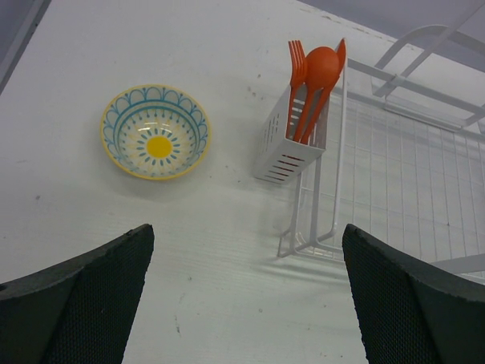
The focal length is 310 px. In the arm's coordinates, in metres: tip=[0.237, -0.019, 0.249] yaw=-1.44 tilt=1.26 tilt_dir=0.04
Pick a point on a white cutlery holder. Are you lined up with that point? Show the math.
White cutlery holder: pixel (282, 158)
Going straight down, the gripper lands at: (194, 294)
Gap right in the image: about 0.080 m
Gap up in the image: about 0.145 m
Image right, in the arm's axes = (cos(yaw), sin(yaw)) = (cos(-1.44), sin(-1.44)) = (0.130, -0.991)
Image up, in the arm's axes = (-sin(yaw), cos(yaw)) = (0.991, 0.130)
Move = gap right * image right + gap up * image up = 0.080 * (0.130, -0.991) + 0.145 * (0.991, 0.130) = (0.154, -0.060) m
Goal = tip + move = (0.237, -0.019) + (0.154, -0.060) = (0.391, -0.079) m
Distance to move = sqrt(0.154^2 + (-0.060)^2) = 0.165 m
Lined up (within 0.02 m)? 0.165 >= 0.02, so no
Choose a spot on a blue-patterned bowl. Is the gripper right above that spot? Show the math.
Blue-patterned bowl: pixel (154, 127)
Going straight down, the gripper lands at: (194, 294)
Gap right in the image: about -0.070 m
Gap up in the image: about 0.197 m
Image right, in the arm's axes = (cos(yaw), sin(yaw)) = (cos(-1.44), sin(-1.44)) = (0.130, -0.991)
Image up, in the arm's axes = (-sin(yaw), cos(yaw)) = (0.991, 0.130)
Move = gap right * image right + gap up * image up = -0.070 * (0.130, -0.991) + 0.197 * (0.991, 0.130) = (0.186, 0.095) m
Goal = tip + move = (0.237, -0.019) + (0.186, 0.095) = (0.423, 0.076) m
Distance to move = sqrt(0.186^2 + 0.095^2) = 0.209 m
Lined up (within 0.02 m)? 0.209 >= 0.02, so no
